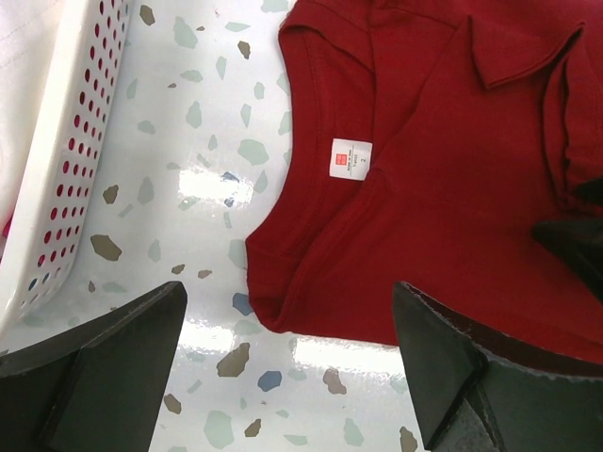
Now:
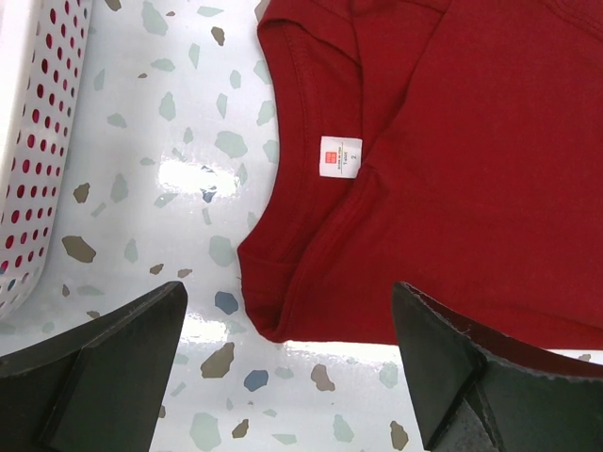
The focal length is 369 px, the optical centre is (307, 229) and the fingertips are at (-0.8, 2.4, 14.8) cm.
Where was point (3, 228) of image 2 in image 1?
[43, 224]
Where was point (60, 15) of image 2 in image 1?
[103, 29]
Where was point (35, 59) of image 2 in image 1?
[80, 69]
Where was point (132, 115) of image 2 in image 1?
[161, 122]
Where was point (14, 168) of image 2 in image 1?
[56, 168]
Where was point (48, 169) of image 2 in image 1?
[83, 170]
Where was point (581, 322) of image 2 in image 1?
[578, 335]
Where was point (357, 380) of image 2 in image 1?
[368, 385]
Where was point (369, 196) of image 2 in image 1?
[376, 197]
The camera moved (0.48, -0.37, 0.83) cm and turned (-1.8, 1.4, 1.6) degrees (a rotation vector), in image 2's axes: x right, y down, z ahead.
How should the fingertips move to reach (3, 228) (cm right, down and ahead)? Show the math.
In image 1: (43, 224)
Lens distortion: small
Corrected for the turn = (43, 224) rotated by (1.8, -1.4, -1.6) degrees = (29, 220)
Disparity in x = 29 - 3 = 26 px
Pixels from centre = 29 - 307 = -278 px
Depth = (focal length * move right - pixels from centre * move ahead) / disparity = (369 * 0.48 - (-278) * 0.83) / 26 = (177.12 - (-230.74)) / 26 = 407.86 / 26 = 15.7 cm
Right of the camera: about -13.2 cm
Down from the camera: about 0.0 cm
From the fingertips = (right, down, depth) - fingertips = (-13.2, 0.0, 15.7) - (-0.8, 2.4, 14.8) = (-12.4, -2.4, 0.9) cm
Between the fingers? no
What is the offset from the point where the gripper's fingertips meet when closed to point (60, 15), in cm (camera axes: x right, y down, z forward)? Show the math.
In image 1: (103, 29)
Lens distortion: small
Corrected for the turn = (103, 29) rotated by (1.8, -1.4, -1.6) degrees = (81, 17)
Disparity in x = 81 - 60 = 21 px
Pixels from centre = 81 - 307 = -226 px
Depth = (focal length * move right - pixels from centre * move ahead) / disparity = (369 * 0.48 - (-226) * 0.83) / 21 = (177.12 - (-187.58)) / 21 = 364.7 / 21 = 17.4 cm
Right of the camera: about -11.8 cm
Down from the camera: about -10.2 cm
From the fingertips = (right, down, depth) - fingertips = (-11.8, -10.2, 17.4) - (-0.8, 2.4, 14.8) = (-11.0, -12.6, 2.6) cm
Between the fingers? no
